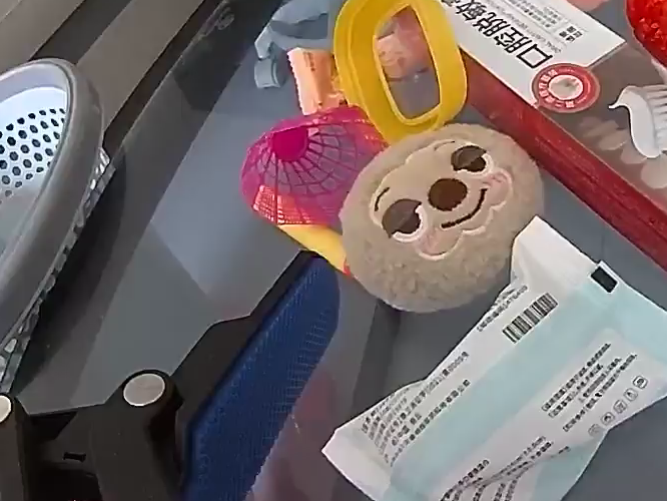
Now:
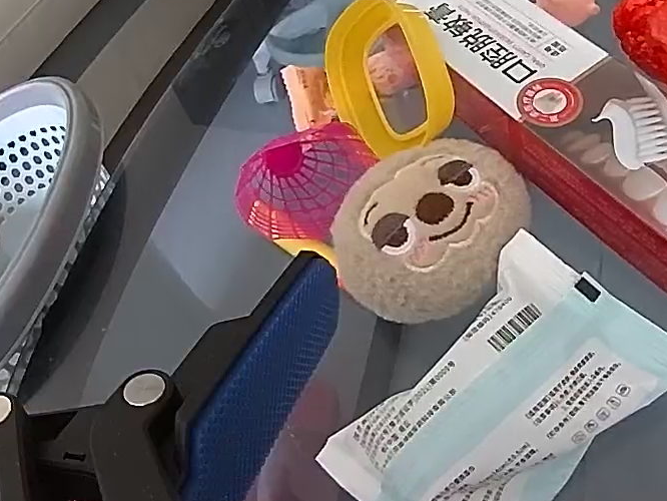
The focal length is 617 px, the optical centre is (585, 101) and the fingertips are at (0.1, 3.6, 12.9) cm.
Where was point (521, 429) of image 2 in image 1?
[536, 421]
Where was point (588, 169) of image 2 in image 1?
[604, 157]
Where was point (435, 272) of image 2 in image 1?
[447, 259]
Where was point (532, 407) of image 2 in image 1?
[548, 399]
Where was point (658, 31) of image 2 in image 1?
out of view
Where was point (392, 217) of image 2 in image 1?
[403, 203]
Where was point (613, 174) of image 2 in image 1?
[630, 162]
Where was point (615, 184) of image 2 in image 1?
[632, 172]
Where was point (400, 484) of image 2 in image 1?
[410, 477]
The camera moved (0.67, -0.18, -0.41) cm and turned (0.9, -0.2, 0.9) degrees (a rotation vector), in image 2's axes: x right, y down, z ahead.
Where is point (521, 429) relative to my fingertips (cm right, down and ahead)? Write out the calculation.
Same point in image 1: (536, 421)
Lens distortion: too large to triangulate
Estimated depth ≈ 16.0 cm
Right of the camera ≈ -1.9 cm
Down from the camera ≈ 9.5 cm
From the fingertips = (right, down, depth) - fingertips = (-1.9, 9.5, 16.0) - (0.1, 3.6, 12.9) = (-2.0, 5.9, 3.1) cm
Is that point where the fingertips would close? no
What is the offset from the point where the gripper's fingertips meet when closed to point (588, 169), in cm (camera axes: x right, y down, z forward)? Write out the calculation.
Same point in image 1: (604, 157)
Lens distortion: small
Without the rotation = (604, 157) rotated by (-0.9, 0.2, -0.9) degrees = (607, 166)
Parallax in x = 607 - 588 = 19 px
Pixels from centre = 607 - 585 = 22 px
Depth = (focal length · move right - pixels from centre · move ahead) / parallax = (617 · 0.67 - 22 · (-0.41)) / 19 = (413.39 - (-9.02)) / 19 = 422.41 / 19 = 22.2 cm
Right of the camera = (x - centre x) · depth / focal length = (588 - 585) · 22.2 / 617 = 0.1 cm
Down from the camera = (y - centre y) · depth / focal length = (169 - 101) · 22.2 / 617 = 2.4 cm
From the fingertips = (right, down, depth) - fingertips = (0.1, 2.4, 22.2) - (0.1, 3.6, 12.9) = (0.0, -1.2, 9.3) cm
Is that point where the fingertips would close? no
